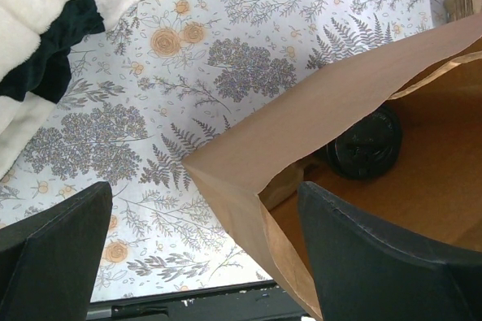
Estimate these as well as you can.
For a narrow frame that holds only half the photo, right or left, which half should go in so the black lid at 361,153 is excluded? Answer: left
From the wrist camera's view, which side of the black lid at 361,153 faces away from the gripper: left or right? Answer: right
